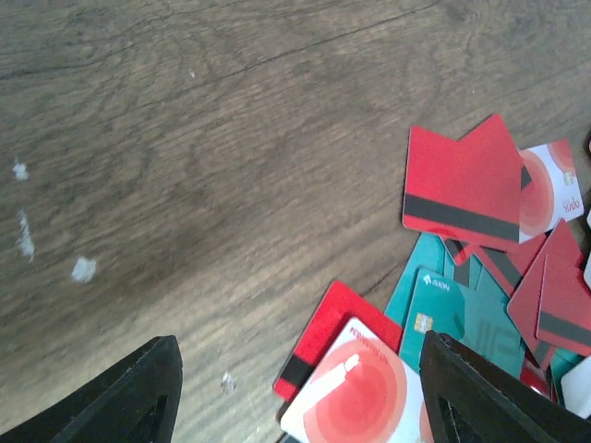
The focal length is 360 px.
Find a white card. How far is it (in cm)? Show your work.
Location: (550, 198)
Opposite edges: (534, 147), (552, 228)
Apparent size = √((552 − 534)² + (228 − 147)²) = 83 px
True size ≈ 5.4 cm
Distance = focal length × true size ÷ apparent size = 360 × 5.4 ÷ 83 = 23.4 cm
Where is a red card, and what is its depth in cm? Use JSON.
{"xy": [342, 304], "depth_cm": 16.2}
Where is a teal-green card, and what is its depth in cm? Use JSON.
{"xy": [446, 306], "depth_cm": 18.7}
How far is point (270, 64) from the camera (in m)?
0.15
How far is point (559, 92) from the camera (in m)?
0.25
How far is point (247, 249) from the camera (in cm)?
14.5
